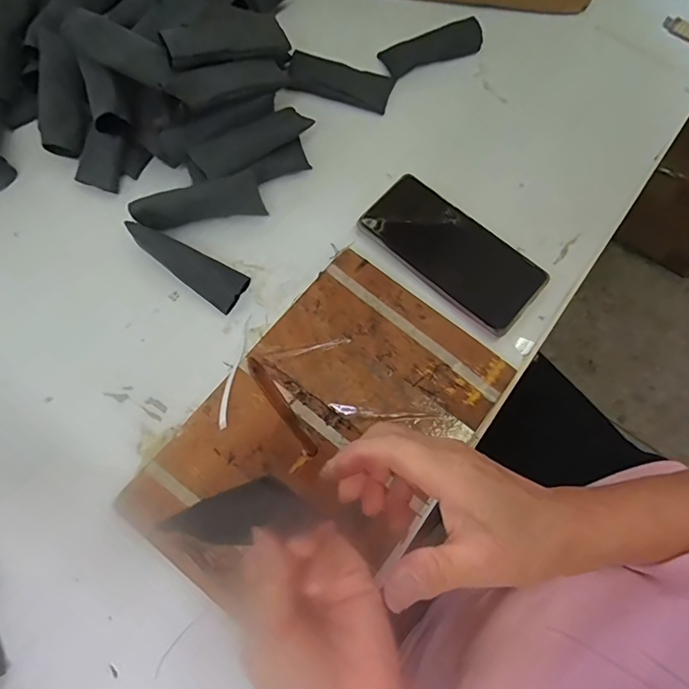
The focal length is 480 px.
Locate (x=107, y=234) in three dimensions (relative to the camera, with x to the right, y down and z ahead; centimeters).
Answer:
(-21.2, -9.9, 43.1)

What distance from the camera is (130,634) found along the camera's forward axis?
33.4cm

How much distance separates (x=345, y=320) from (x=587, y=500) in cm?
21.8

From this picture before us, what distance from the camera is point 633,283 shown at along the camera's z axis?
1270 millimetres

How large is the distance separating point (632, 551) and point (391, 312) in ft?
0.757

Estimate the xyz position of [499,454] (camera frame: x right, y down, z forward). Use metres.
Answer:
(0.188, 0.134, 0.582)

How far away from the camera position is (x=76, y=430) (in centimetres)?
37.3

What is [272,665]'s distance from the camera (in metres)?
0.209

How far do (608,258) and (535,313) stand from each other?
1.045 metres

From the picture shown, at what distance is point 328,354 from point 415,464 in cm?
16.5

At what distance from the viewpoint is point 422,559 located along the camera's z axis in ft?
0.716

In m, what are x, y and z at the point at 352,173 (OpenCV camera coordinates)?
(0.007, -0.162, 0.455)

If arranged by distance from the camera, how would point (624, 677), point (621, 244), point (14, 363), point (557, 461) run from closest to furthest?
point (624, 677) → point (14, 363) → point (557, 461) → point (621, 244)

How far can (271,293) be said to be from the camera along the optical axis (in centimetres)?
41.7

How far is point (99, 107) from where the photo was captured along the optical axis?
40.8cm

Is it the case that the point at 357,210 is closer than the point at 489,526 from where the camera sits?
No

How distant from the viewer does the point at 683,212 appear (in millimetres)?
1119

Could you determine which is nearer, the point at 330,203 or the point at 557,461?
the point at 330,203

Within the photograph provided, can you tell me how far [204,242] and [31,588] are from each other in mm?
290

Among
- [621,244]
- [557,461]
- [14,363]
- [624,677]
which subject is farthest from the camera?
[621,244]

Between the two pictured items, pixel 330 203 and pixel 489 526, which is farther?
pixel 330 203

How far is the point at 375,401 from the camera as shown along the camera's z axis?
0.376 m

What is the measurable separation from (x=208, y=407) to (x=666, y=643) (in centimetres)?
30.9
